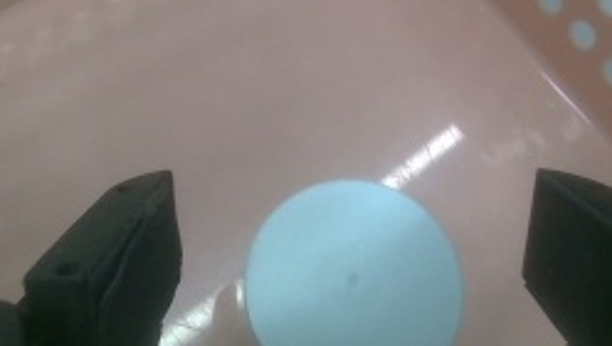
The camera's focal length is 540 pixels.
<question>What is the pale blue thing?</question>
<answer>It is a round, flat-topped object that may be a lid or cap.</answer>
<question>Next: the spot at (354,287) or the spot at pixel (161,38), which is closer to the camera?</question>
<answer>spot at (354,287)</answer>
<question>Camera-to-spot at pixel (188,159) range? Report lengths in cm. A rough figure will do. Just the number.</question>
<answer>17</answer>
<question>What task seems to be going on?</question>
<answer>The gripper seems to be lining up to grasp the round object between its fingers.</answer>
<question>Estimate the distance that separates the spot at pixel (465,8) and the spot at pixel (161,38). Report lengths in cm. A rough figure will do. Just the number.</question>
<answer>11</answer>
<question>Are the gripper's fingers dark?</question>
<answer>Yes, they are dark.</answer>
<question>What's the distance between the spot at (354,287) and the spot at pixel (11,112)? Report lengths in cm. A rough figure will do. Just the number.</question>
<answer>13</answer>
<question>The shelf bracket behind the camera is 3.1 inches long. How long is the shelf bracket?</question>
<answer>3.1 inches</answer>
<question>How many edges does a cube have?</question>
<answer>12 edges</answer>
